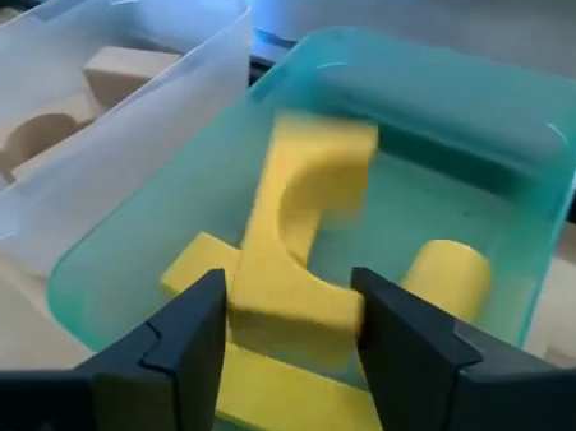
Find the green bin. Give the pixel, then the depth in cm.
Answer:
[512,106], 19.3 cm

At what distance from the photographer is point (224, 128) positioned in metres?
0.178

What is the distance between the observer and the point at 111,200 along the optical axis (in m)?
0.202

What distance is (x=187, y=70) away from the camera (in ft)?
0.666

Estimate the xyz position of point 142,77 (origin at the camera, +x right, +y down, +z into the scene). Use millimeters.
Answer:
(-92, -87, 253)

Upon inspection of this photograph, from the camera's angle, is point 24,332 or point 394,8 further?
point 394,8

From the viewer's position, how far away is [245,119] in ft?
0.622

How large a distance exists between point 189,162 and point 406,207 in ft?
0.383

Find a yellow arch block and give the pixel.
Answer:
(299,233)

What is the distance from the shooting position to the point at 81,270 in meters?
0.131

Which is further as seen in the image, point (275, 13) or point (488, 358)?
point (275, 13)

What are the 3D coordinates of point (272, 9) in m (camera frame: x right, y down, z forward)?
(-0.015, -0.187, 0.375)

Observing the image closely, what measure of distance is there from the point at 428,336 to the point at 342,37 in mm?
181

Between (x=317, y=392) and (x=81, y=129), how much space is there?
0.187 meters

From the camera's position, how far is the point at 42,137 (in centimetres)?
23.1

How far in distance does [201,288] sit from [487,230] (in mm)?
168

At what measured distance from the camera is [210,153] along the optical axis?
0.176 meters

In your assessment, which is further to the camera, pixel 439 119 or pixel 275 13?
pixel 275 13

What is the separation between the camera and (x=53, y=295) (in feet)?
0.388
